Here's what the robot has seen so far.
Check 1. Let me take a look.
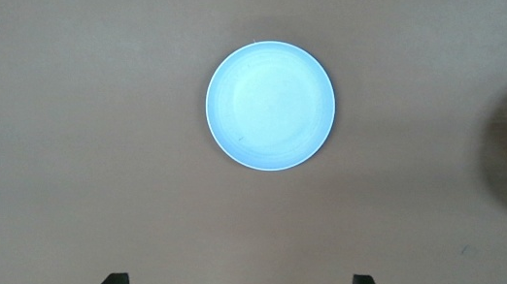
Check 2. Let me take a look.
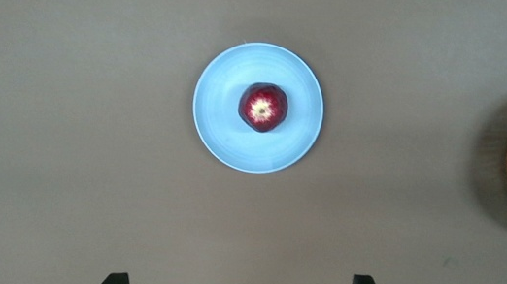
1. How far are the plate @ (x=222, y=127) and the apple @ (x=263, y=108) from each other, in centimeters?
11.3
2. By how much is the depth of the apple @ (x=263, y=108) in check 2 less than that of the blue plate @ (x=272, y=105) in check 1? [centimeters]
8.6
